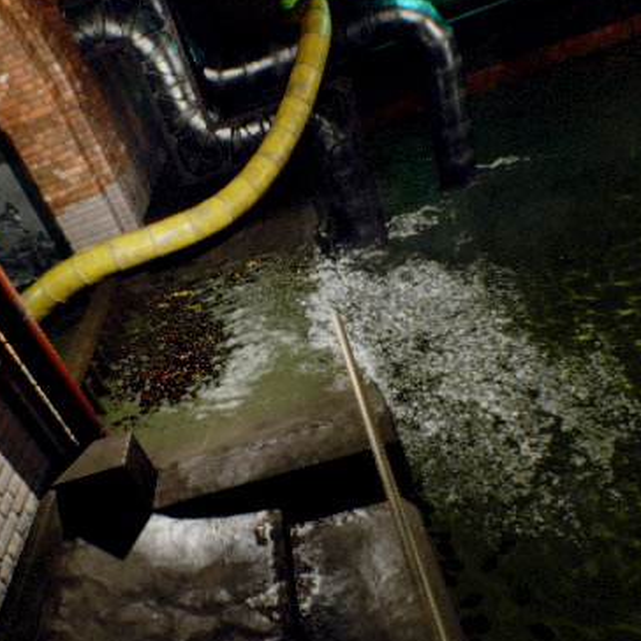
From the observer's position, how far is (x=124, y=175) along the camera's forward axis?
7650 mm

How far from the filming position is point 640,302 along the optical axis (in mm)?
13059

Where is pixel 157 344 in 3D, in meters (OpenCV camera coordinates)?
(-2.00, 0.29, 6.66)

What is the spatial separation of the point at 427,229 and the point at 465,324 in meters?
5.08

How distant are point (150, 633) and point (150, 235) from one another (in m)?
4.74

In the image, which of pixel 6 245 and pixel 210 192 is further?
pixel 210 192

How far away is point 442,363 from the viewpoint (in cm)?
1258

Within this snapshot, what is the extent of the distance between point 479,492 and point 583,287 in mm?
6793

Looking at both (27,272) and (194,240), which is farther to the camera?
(27,272)

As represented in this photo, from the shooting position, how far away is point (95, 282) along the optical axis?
681cm

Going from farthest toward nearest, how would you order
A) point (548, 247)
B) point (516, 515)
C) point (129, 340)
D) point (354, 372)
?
point (548, 247) > point (516, 515) > point (129, 340) > point (354, 372)

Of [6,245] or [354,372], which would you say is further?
[6,245]

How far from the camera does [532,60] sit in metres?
14.8

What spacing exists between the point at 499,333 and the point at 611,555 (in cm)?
597

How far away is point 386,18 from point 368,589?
8.23 meters

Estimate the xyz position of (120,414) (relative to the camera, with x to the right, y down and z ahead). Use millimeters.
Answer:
(-2088, 981, 5629)

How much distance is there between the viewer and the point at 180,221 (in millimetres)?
6781

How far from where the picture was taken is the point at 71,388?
364 cm

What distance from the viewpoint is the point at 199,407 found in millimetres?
5132

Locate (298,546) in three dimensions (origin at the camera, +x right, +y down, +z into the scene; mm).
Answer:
(-151, 1438, 3521)

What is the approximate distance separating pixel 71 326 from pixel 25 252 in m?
1.29

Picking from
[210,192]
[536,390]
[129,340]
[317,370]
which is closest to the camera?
[317,370]

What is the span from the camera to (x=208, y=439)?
14.8 ft
